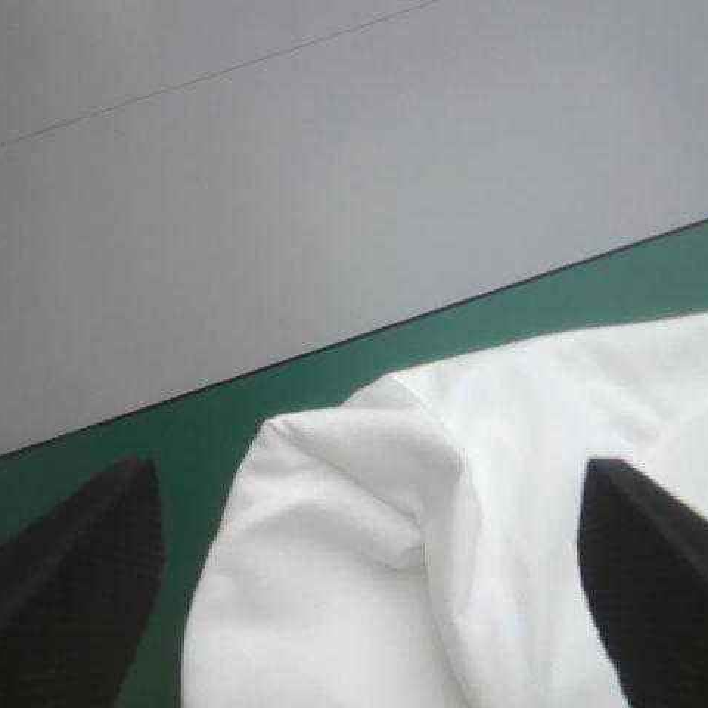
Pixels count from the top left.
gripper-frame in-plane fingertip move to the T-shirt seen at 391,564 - right by 7 mm; down by 88 mm
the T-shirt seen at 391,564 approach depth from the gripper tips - 93 mm
